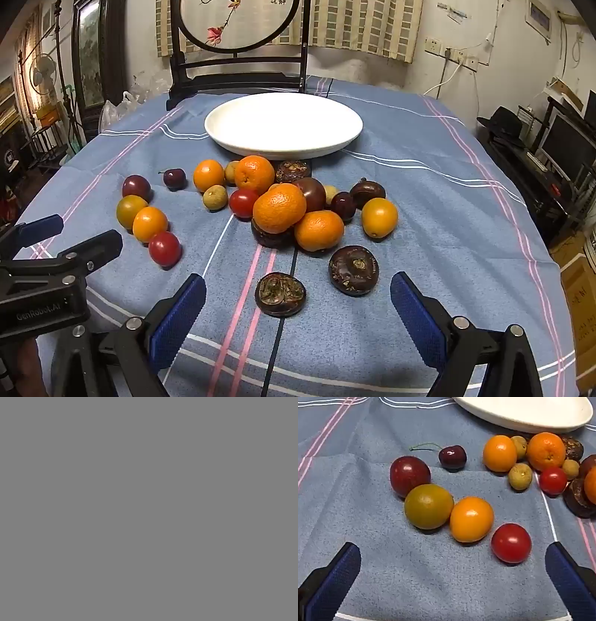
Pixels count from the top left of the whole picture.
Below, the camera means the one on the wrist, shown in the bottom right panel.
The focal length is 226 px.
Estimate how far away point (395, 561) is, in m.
0.168
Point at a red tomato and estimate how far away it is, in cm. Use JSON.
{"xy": [510, 543], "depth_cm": 16.0}
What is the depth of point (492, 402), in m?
0.343
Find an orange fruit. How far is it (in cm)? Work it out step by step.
Position in the image: (471, 519)
Edge pixels: (470, 543), (473, 496)
Size in pixels = sqrt((473 - 470)**2 + (543 - 496)**2) = 47 px
Actual size ~ 3.7 cm
Distance = focal length * actual size / size in pixels = 226 * 3.7 / 47 = 17.8 cm
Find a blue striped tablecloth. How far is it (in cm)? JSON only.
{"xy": [418, 590], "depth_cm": 15.3}
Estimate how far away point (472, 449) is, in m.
0.266
